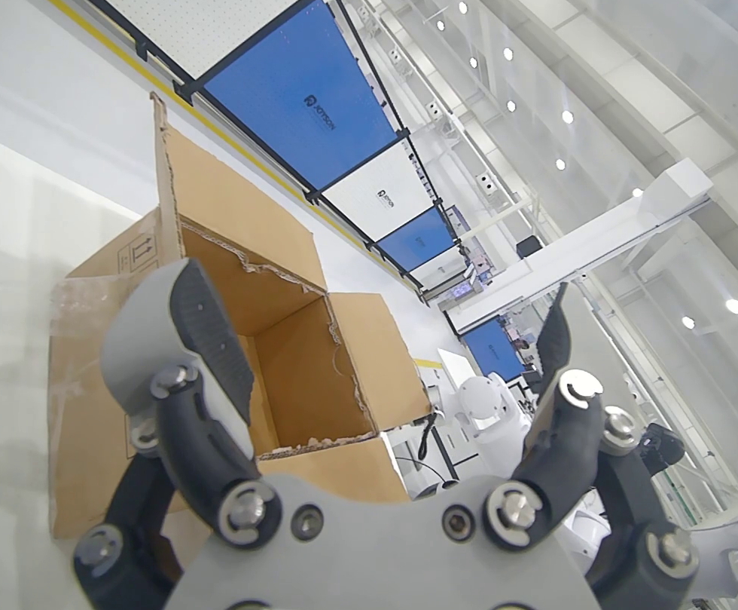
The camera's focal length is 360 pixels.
What's the camera's distance to the box @ (293, 339)? Answer in a sentence.
=> From the look of it, the box @ (293, 339) is 0.60 m from the camera.
What's the camera's distance to the point at (394, 45)? Answer in a sentence.
=> From the look of it, the point at (394, 45) is 6.80 m from the camera.
What's the camera's distance to the point at (17, 597)? Answer in a sentence.
=> From the look of it, the point at (17, 597) is 0.25 m from the camera.
What's the camera's distance to the point at (696, 320)? Answer in a sentence.
=> From the look of it, the point at (696, 320) is 5.57 m from the camera.
What's the camera's distance to the point at (361, 148)? Answer in a sentence.
=> From the look of it, the point at (361, 148) is 3.14 m from the camera.
